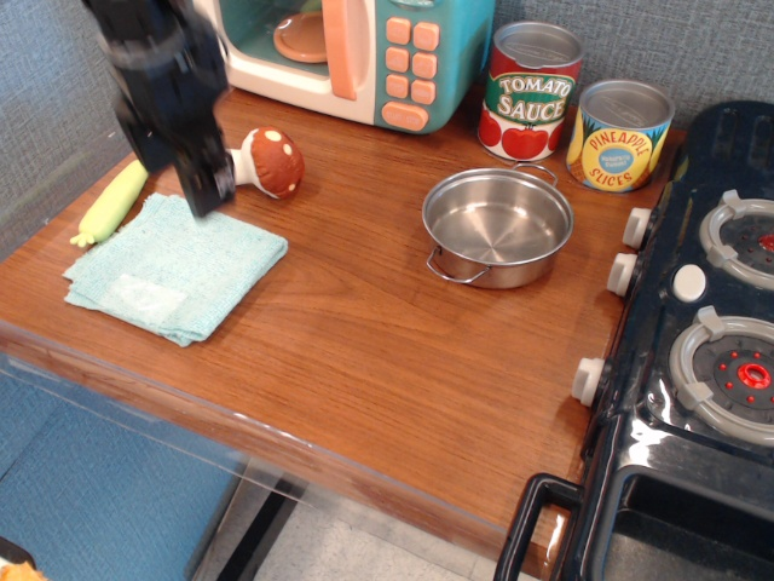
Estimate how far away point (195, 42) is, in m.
0.384
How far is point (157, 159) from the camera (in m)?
0.470
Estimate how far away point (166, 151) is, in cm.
47.1
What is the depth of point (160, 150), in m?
0.467
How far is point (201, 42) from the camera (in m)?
0.386
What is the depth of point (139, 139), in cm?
45.0
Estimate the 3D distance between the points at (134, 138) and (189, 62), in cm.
8.1
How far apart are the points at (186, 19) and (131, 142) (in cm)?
9.4
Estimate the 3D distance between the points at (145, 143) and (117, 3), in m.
0.118
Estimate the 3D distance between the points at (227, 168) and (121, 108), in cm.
8.0
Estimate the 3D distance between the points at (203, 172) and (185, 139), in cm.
2.0
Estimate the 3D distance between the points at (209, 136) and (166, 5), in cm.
7.0
